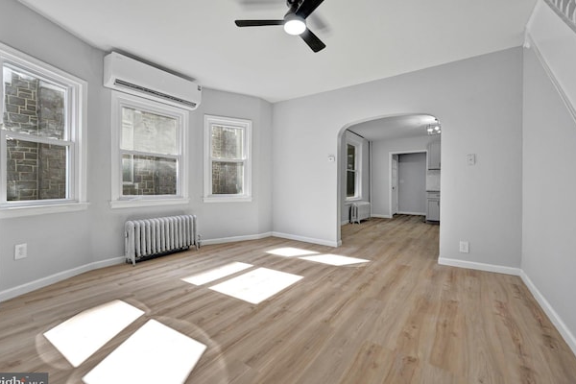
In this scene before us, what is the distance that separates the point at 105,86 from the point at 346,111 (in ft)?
11.5

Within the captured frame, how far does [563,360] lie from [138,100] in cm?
491

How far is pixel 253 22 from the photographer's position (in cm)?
225

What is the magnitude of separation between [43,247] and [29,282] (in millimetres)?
351

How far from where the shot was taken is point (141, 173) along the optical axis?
377 cm

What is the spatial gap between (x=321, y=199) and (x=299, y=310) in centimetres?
261

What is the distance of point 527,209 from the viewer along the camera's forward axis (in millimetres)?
2779

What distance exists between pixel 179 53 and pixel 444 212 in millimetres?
4125

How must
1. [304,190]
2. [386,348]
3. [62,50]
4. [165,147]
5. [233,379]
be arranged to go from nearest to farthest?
[233,379]
[386,348]
[62,50]
[165,147]
[304,190]

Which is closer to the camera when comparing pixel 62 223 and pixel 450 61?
pixel 62 223

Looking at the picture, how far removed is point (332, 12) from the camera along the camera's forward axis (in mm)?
2441

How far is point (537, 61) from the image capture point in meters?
2.47

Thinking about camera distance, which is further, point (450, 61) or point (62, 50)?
point (450, 61)

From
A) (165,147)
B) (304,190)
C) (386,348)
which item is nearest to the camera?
(386,348)

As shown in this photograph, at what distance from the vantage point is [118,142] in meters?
3.44

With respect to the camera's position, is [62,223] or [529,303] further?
[62,223]

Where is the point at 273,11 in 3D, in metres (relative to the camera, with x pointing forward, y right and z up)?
(2.48, -0.14, 1.78)

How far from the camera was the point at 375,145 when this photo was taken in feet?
28.9

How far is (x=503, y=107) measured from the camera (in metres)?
3.05

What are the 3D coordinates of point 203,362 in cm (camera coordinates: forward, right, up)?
(157, -52, -104)

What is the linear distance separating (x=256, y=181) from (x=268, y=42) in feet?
8.37

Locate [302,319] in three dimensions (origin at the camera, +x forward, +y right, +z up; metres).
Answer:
(2.09, 0.12, -1.04)

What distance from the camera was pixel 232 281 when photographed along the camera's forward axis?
287 centimetres
